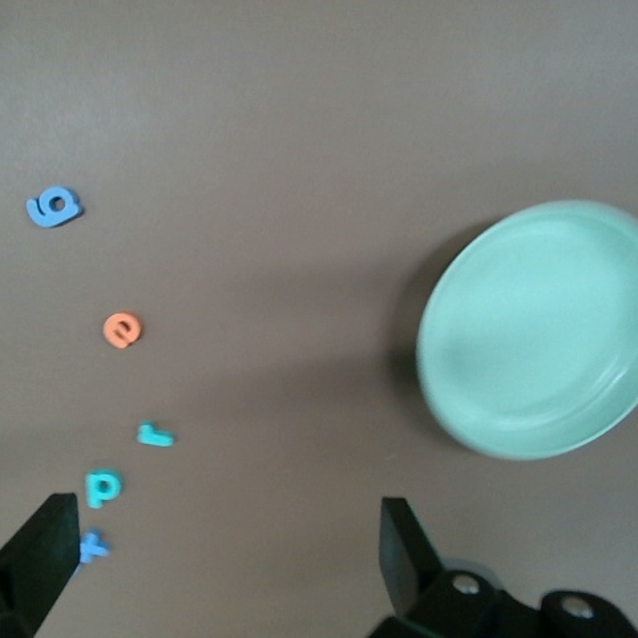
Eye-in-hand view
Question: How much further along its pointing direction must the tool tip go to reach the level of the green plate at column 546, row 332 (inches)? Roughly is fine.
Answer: Around 10 in forward.

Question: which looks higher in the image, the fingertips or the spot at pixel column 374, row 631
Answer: The fingertips are higher in the image.

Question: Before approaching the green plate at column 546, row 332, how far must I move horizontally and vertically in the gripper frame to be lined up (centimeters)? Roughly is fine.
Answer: Move 23 cm right and 2 cm up.

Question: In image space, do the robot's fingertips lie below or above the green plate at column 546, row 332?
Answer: The robot's fingertips appear below the green plate at column 546, row 332 in the photo.

